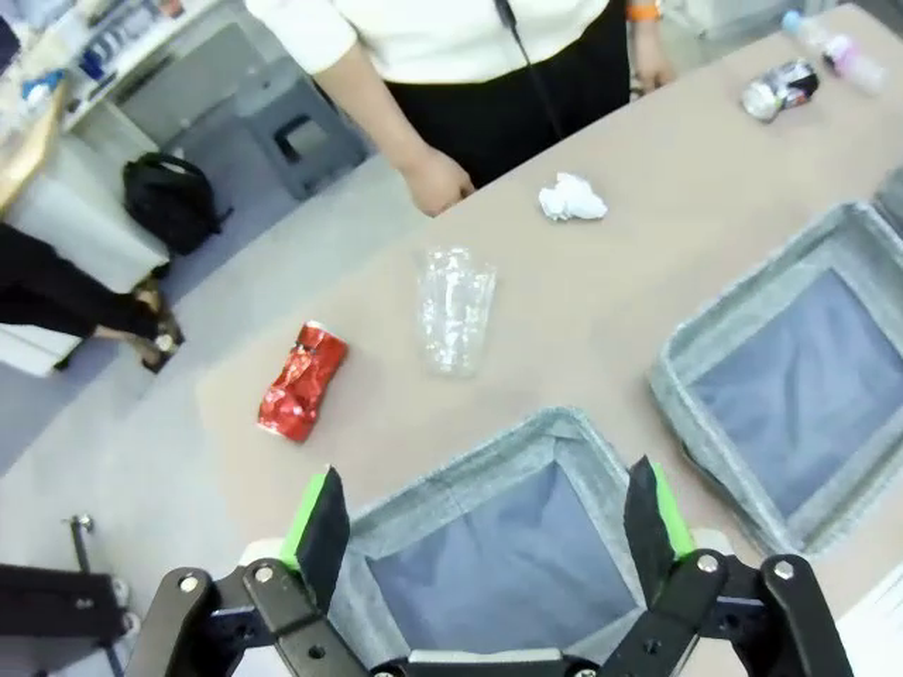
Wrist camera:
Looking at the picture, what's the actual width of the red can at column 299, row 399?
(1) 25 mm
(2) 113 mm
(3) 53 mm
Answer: 3
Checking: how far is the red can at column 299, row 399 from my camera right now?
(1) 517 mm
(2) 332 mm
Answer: 1
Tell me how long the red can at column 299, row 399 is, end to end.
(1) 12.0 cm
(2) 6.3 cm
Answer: 1
